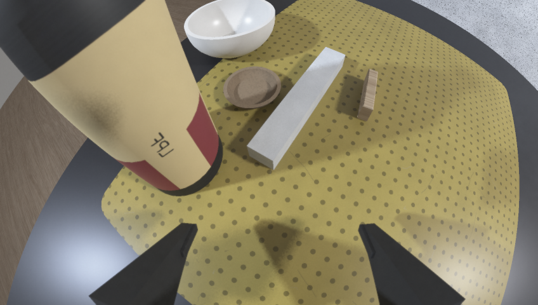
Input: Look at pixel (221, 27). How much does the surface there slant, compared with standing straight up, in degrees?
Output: Approx. 45°
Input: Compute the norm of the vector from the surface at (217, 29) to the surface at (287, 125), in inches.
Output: Approx. 7 in
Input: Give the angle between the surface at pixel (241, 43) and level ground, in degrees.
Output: Approx. 83°
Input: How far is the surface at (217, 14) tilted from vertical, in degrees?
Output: Approx. 18°
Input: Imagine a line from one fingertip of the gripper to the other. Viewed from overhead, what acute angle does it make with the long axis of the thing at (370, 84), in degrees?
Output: Approx. 69°
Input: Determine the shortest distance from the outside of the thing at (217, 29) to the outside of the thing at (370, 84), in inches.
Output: Approx. 4 in
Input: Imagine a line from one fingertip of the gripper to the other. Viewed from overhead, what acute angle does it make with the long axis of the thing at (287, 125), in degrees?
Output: Approx. 58°
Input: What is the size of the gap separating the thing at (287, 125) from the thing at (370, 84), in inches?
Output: Approx. 1 in
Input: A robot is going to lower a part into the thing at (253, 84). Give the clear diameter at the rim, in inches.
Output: Approx. 2 in
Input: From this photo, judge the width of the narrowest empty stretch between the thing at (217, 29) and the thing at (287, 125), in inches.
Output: Approx. 2 in
